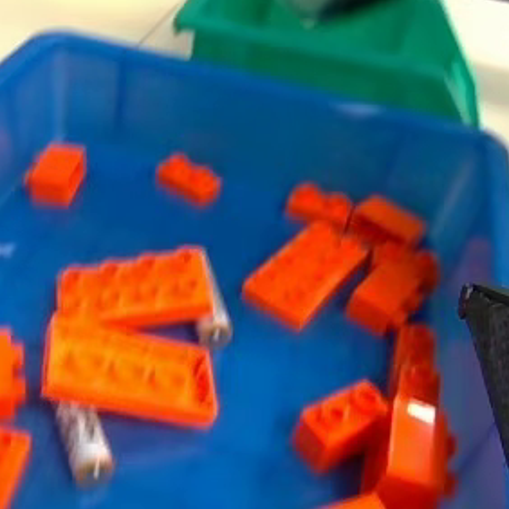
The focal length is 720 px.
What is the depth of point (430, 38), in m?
0.44
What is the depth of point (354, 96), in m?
0.36
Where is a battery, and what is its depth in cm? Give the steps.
Location: (85, 439)
Opposite edges: (74, 404), (97, 482)
Size in the image = √((97 - 74)² + (482 - 404)²) = 81 px
True size ≈ 2.7 cm
Distance = focal length × true size / size in the image = 720 × 2.7 / 81 = 24.0 cm
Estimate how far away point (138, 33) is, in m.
0.54
